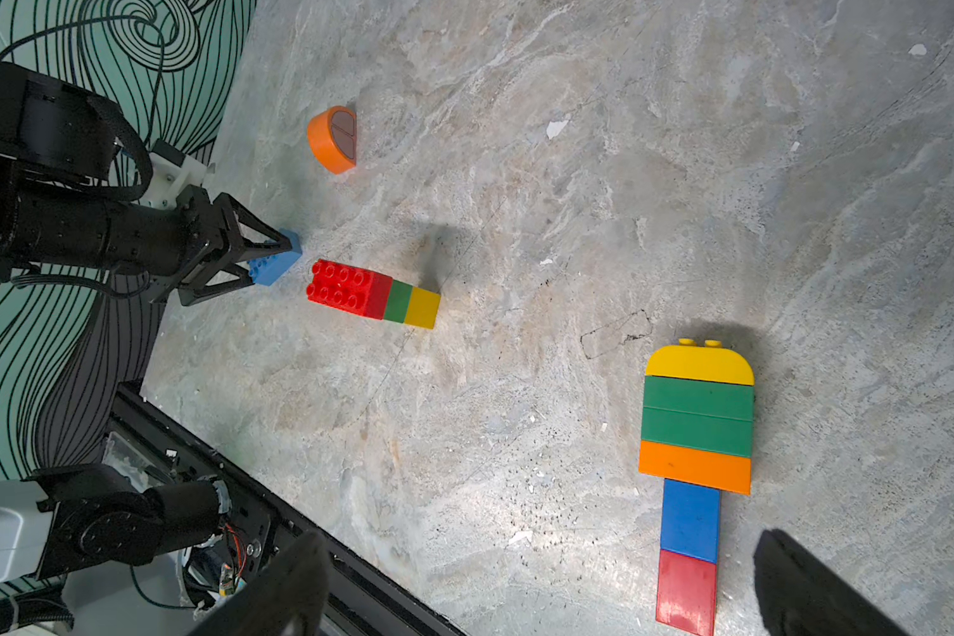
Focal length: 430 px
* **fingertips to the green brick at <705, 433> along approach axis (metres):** 0.140
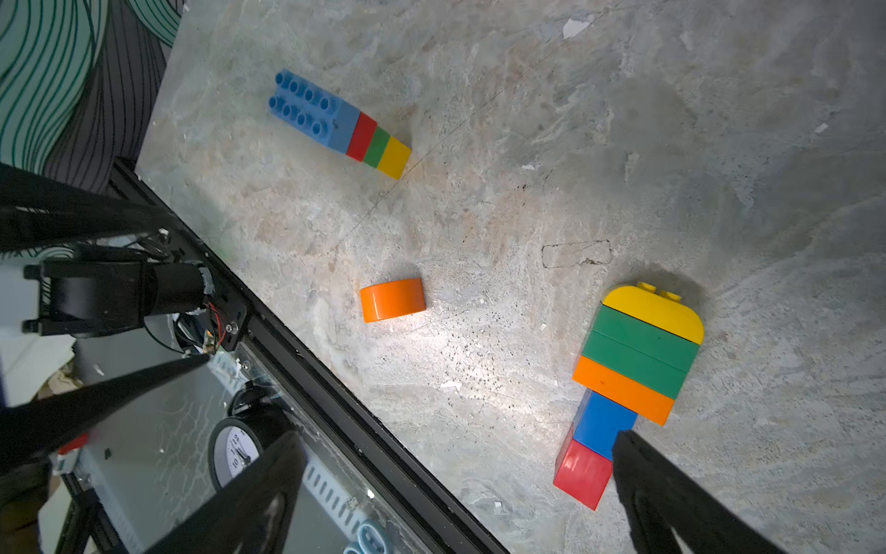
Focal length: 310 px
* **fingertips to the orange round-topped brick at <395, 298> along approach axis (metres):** 0.189
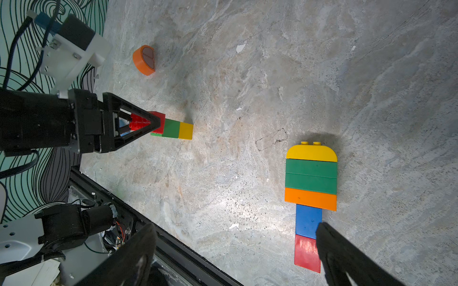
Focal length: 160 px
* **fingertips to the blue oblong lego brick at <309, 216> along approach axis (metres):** 0.091
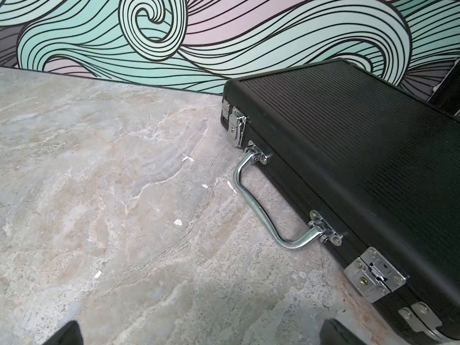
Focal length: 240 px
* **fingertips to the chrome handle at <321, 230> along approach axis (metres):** 0.111
